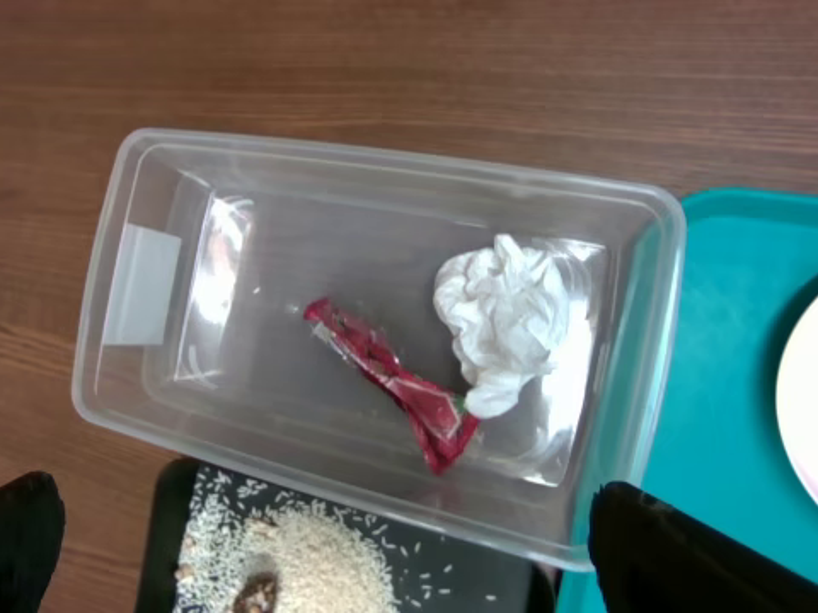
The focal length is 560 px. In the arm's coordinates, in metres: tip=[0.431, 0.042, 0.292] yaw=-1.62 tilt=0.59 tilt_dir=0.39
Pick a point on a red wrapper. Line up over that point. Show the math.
Red wrapper: pixel (442, 424)
Going straight down, the gripper lands at: (442, 391)
Offset right in the image ≈ 0.000 m
Offset up in the image ≈ -0.022 m
Image right, in the arm's axes = (cos(yaw), sin(yaw)) = (cos(-1.62), sin(-1.62)) = (-0.049, -0.999)
Image up, in the arm's axes = (-sin(yaw), cos(yaw)) = (0.999, -0.049)
Move = offset right × image right + offset up × image up = 0.000 × (-0.049, -0.999) + (-0.022) × (0.999, -0.049) = (-0.022, 0.001) m
New position = tip + move = (0.431, 0.042) + (-0.022, 0.001) = (0.409, 0.043) m
Distance to move = √((-0.022)² + 0.001²) = 0.022 m
Lined up to begin with (within 0.02 m)? 0.022 ≥ 0.02, so no
